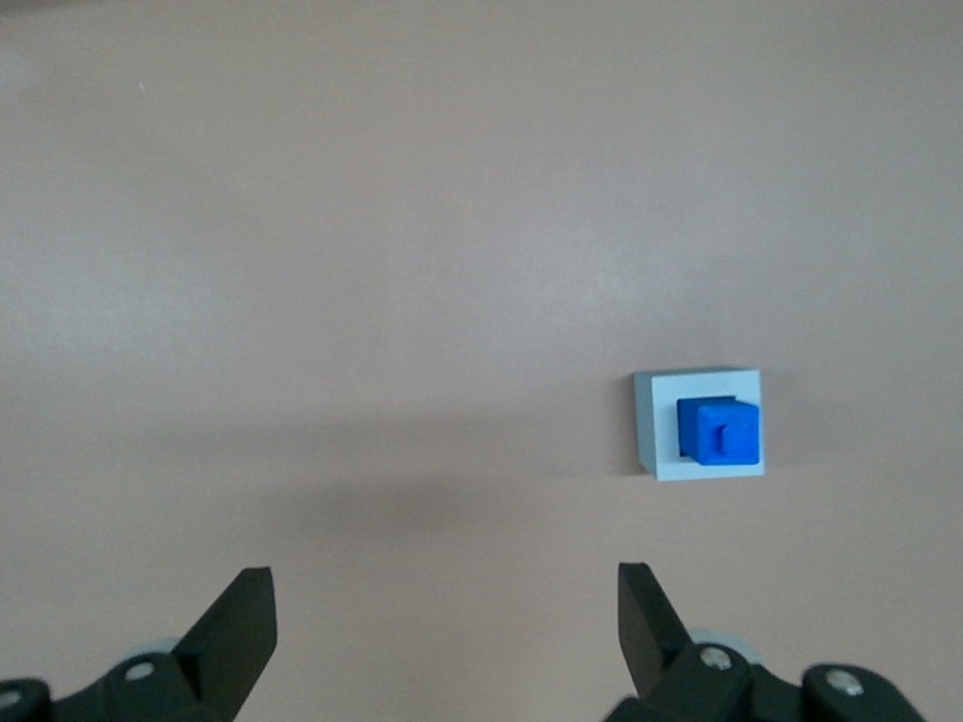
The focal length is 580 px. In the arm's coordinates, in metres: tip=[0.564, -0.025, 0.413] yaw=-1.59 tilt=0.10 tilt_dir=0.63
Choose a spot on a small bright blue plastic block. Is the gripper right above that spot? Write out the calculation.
Small bright blue plastic block: at (716, 424)
Where the gripper would land: (507, 395)
Gap right in the picture ≈ 0.161 m
Gap up in the picture ≈ -0.010 m
Picture right, in the arm's axes = (cos(yaw), sin(yaw)) = (cos(-1.59), sin(-1.59)) = (-0.019, -1.000)
Picture up, in the arm's axes = (-sin(yaw), cos(yaw)) = (1.000, -0.019)
Move = gap right × picture right + gap up × picture up = 0.161 × (-0.019, -1.000) + (-0.010) × (1.000, -0.019) = (-0.013, -0.161) m
Target = tip + move = (0.564, -0.025) + (-0.013, -0.161) = (0.551, -0.186) m
Length of the move = √((-0.013)² + (-0.161)²) = 0.162 m
Lined up (within 0.02 m)? 0.162 ≥ 0.02, so no
